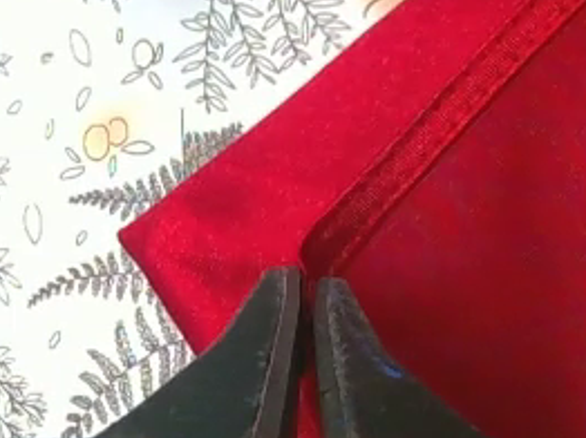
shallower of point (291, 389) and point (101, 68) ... point (291, 389)
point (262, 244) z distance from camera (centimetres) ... 18.6
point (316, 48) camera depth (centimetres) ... 19.2
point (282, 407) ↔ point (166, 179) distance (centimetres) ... 12.3
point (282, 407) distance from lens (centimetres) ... 9.0
